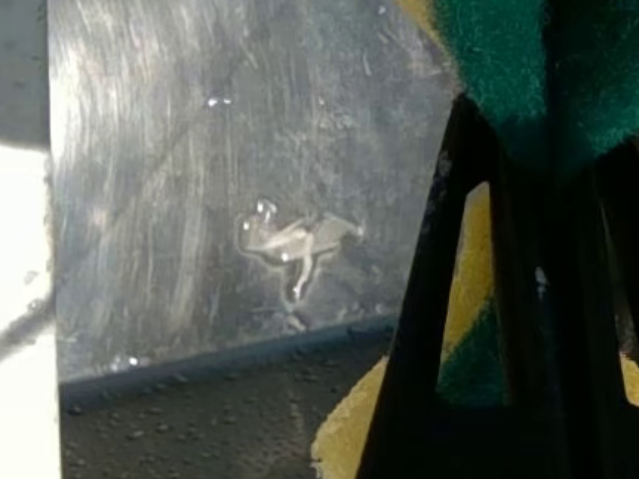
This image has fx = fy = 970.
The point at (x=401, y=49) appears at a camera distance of 556 millimeters.
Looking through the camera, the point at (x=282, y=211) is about 531 millimeters away.
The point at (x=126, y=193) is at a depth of 486 millimeters.
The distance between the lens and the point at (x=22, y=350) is 249 millimeters.
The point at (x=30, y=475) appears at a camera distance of 256 millimeters.
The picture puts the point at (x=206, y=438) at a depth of 468 millimeters.
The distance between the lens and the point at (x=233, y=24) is 497 millimeters.
